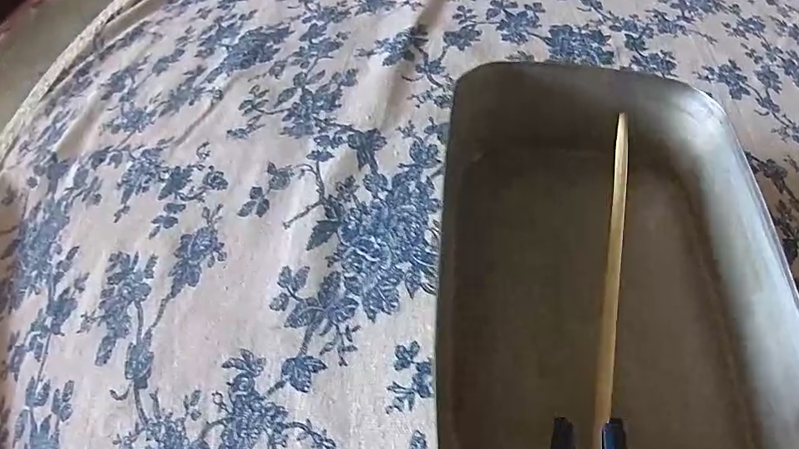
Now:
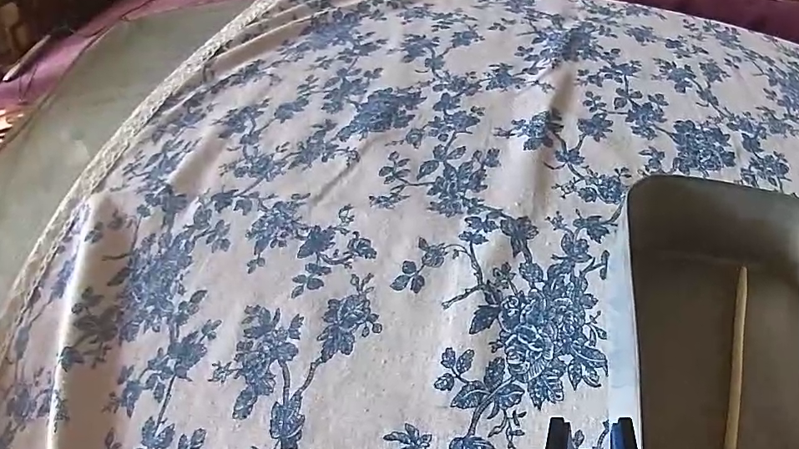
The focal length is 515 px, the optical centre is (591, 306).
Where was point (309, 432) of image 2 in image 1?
[157, 369]
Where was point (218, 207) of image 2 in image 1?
[94, 165]
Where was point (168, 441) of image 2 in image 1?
[45, 397]
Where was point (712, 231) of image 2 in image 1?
[568, 121]
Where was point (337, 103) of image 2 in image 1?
[210, 49]
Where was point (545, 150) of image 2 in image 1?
[405, 64]
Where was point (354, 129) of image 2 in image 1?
[222, 70]
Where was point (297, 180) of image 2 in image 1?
[164, 127]
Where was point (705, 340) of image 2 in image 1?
[561, 237]
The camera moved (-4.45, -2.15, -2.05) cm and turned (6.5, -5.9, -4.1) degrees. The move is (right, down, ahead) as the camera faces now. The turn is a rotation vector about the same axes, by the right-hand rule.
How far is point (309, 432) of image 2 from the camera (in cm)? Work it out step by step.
Match in image 1: (157, 369)
Lens distortion: too large to triangulate
Estimated depth ≈ 18.8 cm
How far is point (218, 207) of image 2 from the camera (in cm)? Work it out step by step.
Match in image 1: (94, 165)
Lens distortion: too large to triangulate
Estimated depth ≈ 24.7 cm
